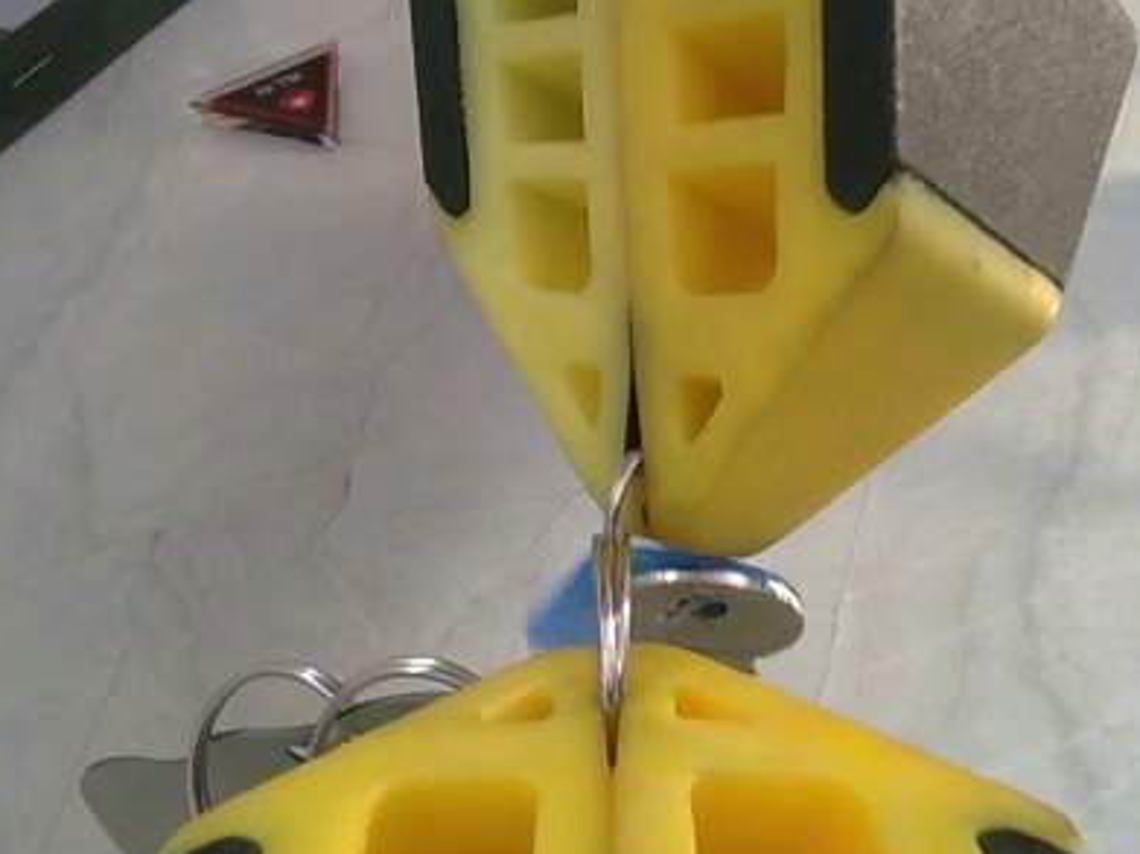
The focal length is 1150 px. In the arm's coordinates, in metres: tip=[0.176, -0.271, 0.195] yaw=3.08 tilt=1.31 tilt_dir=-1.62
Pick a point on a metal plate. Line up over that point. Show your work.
Metal plate: pixel (715, 601)
Where the gripper would land: (614, 713)
Error right in the image: about 0.010 m
Error up in the image: about 0.017 m
Image right, in the arm's axes = (cos(yaw), sin(yaw)) = (cos(3.08), sin(3.08)) = (-0.998, 0.062)
Image up, in the arm's axes = (-sin(yaw), cos(yaw)) = (-0.062, -0.998)
Move = error right * image right + error up * image up = 0.010 * (-0.998, 0.062) + 0.017 * (-0.062, -0.998) = (-0.011, -0.016) m
Target = tip + move = (0.176, -0.271) + (-0.011, -0.016) = (0.165, -0.287) m
Length of the move = sqrt((-0.011)^2 + (-0.016)^2) = 0.019 m
Lined up already (within 0.02 m)? 0.019 < 0.02, so yes
